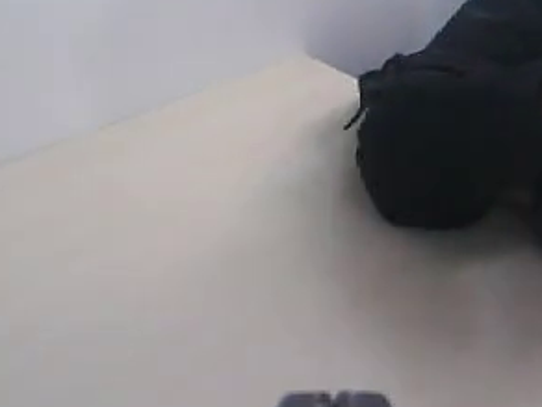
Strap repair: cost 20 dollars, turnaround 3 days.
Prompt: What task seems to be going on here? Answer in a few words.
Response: Unclear, perhaps approaching a black item

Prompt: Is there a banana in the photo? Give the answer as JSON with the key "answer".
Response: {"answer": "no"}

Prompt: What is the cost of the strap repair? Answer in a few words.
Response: 20 dollars

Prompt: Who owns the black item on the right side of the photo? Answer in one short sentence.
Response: The photo can't tell who owns it.

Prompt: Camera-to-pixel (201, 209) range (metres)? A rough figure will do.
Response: 0.84 m

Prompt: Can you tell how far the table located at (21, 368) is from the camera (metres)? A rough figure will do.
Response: 0.65 m

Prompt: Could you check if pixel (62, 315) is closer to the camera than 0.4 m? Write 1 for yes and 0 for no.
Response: 0

